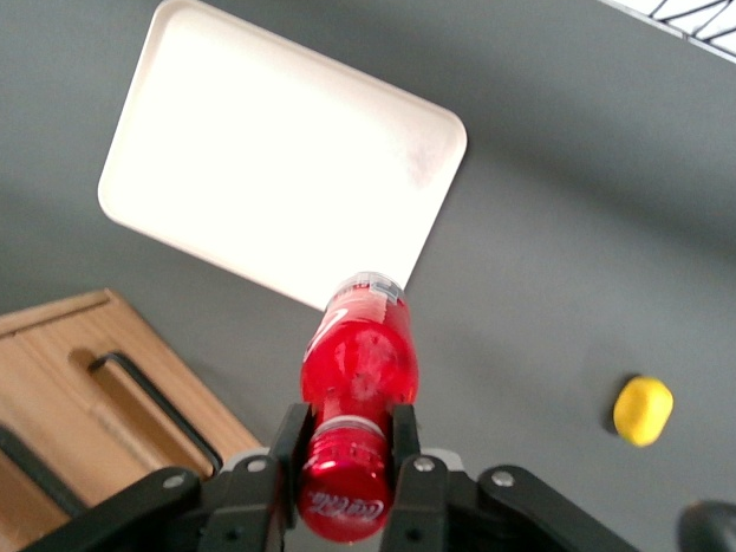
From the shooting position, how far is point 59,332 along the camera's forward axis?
1.412 ft

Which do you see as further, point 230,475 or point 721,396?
point 721,396

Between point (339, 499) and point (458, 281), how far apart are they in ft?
1.472

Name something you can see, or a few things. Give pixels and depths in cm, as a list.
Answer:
- coke bottle (358,363): 16.0 cm
- tray (274,190): 53.4 cm

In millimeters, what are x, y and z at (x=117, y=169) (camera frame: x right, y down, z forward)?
(-295, -125, 536)

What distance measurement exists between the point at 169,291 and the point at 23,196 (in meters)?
0.206

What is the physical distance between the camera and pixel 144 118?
52.6 centimetres

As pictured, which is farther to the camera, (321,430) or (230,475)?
(321,430)

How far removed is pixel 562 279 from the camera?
54.1cm

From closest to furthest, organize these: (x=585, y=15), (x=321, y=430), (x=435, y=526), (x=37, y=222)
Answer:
(x=435, y=526) → (x=321, y=430) → (x=585, y=15) → (x=37, y=222)

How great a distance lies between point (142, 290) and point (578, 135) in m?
0.550

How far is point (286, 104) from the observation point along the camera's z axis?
1.700ft

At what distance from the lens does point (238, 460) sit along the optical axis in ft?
0.360

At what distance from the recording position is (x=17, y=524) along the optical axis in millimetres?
282

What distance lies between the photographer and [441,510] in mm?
86

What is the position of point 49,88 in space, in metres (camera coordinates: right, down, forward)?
(-0.369, -0.217, 0.525)

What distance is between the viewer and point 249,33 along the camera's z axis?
0.507 metres

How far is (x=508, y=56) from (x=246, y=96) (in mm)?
300
